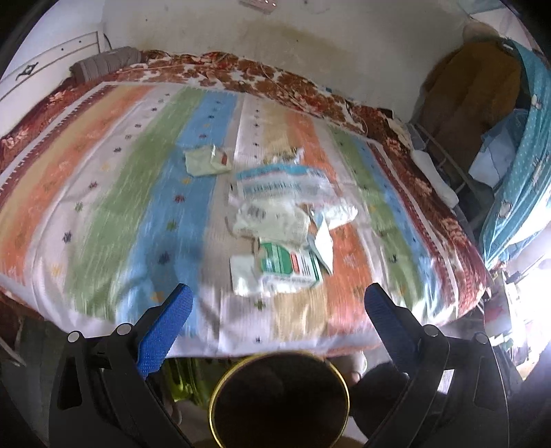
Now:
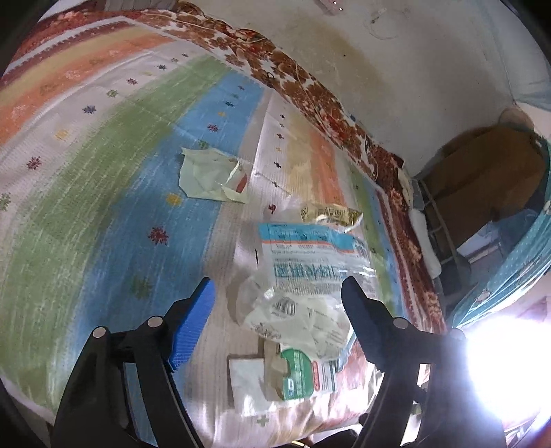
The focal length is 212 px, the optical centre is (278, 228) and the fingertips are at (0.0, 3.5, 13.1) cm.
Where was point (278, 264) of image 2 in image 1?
[246, 188]
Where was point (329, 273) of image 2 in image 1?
[281, 186]
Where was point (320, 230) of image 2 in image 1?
[275, 166]
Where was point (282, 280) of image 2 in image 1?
[248, 195]
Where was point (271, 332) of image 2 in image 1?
[252, 231]
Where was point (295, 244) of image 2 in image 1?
[257, 177]
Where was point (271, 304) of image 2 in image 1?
[246, 212]
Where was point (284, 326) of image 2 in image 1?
[261, 227]
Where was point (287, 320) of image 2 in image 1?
[262, 224]
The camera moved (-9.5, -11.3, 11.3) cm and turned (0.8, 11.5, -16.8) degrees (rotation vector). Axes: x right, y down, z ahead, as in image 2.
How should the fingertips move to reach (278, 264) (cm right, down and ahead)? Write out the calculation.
Same point in image 1: (246, 188)
Lens distortion: small
Without the rotation = (246, 188) rotated by (-0.8, -11.5, 16.8) degrees = (215, 175)
Parallax in y = 175 − 264 = -89 px
Pixels from centre = 175 − 228 = -53 px
Depth = (focal length × move down − pixels from centre × move ahead) ÷ parallax = (212 × (-11.3) − (-53) × 11.3) ÷ (-89) = (-2395.6 − (-598.9)) ÷ (-89) = -1796.7 ÷ (-89) = 20.2 cm
Right of the camera = (x − centre x) × depth ÷ focal length = (278 − 278) × 20.2 ÷ 212 = 0.0 cm
Down from the camera = (y − centre y) × depth ÷ focal length = (264 − 228) × 20.2 ÷ 212 = 3.4 cm
Offset = (right, down, depth) − fingertips = (0.0, 3.4, 20.2) − (0.0, 3.5, 13.1) = (0.0, -0.1, 7.1) cm
Would closing now pinch that exact spot? no
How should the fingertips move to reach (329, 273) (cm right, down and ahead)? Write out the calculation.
Same point in image 1: (281, 186)
Lens distortion: small
Without the rotation = (281, 186) rotated by (-0.8, -11.5, 16.8) degrees = (250, 185)
Parallax in y = 185 − 273 = -88 px
Pixels from centre = 185 − 228 = -43 px
Depth = (focal length × move down − pixels from centre × move ahead) ÷ parallax = (212 × (-11.3) − (-43) × 11.3) ÷ (-88) = (-2395.6 − (-485.9)) ÷ (-88) = -1909.7 ÷ (-88) = 21.7 cm
Right of the camera ≈ 5.4 cm
Down from the camera ≈ 4.8 cm
Offset = (right, down, depth) − fingertips = (5.4, 4.8, 21.7) − (0.0, 3.5, 13.1) = (5.4, 1.3, 8.6) cm
Would closing now pinch that exact spot? no
